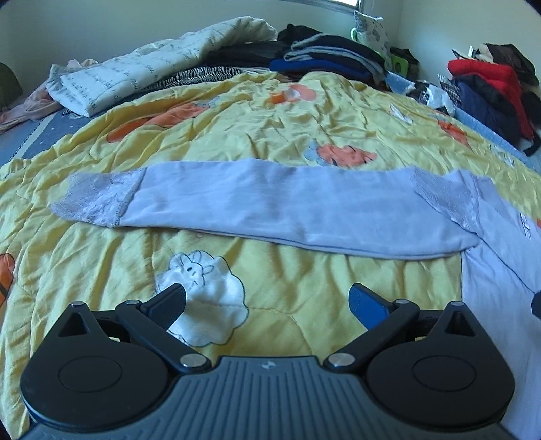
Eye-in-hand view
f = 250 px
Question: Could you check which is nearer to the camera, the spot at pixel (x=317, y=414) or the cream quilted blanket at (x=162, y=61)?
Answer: spot at pixel (x=317, y=414)

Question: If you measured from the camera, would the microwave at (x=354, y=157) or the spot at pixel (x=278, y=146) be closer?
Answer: not visible

